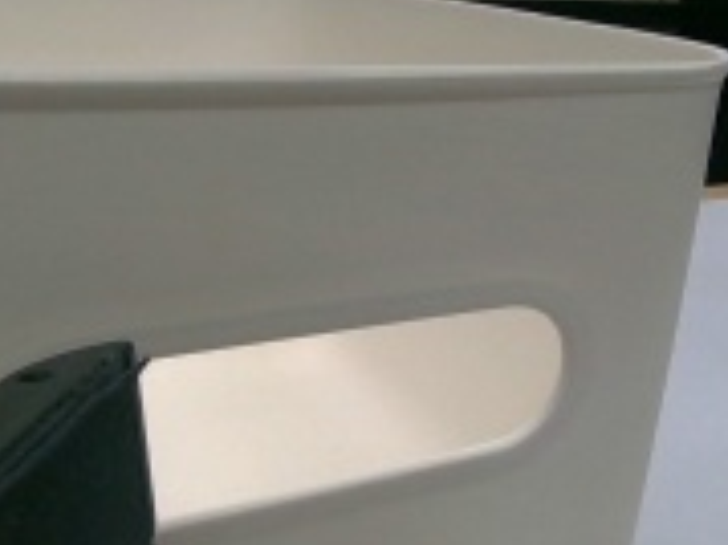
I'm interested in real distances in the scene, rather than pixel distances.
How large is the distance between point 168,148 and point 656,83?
0.253 ft

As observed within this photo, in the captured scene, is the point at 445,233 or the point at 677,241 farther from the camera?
the point at 677,241

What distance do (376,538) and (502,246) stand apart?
0.054m

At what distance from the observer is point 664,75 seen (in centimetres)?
13.9

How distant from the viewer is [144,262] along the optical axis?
115mm

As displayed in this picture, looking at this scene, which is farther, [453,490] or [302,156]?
[453,490]

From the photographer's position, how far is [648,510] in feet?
0.895

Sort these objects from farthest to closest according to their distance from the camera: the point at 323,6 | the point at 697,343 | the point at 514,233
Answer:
the point at 697,343, the point at 323,6, the point at 514,233

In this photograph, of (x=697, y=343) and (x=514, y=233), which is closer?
(x=514, y=233)

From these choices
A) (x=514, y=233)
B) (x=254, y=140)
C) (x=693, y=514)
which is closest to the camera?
(x=254, y=140)

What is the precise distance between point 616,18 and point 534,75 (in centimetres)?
144.0

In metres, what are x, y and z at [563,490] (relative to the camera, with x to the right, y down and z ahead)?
(0.038, 0.042, 0.164)

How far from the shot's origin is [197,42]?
35.6cm

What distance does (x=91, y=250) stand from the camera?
11.2 cm

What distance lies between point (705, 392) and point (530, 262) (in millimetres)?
245

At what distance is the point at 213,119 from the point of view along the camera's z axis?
0.367ft

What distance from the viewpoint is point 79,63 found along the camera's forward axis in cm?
34.3

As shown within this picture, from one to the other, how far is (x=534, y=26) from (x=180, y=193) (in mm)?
136

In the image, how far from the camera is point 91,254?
11.2cm

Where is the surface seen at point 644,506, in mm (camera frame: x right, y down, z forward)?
(92, 76, 276)

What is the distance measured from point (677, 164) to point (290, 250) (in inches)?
2.77

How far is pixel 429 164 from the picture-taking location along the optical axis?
0.127 meters

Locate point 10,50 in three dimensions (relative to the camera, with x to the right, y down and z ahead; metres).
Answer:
(-0.124, -0.078, 0.333)
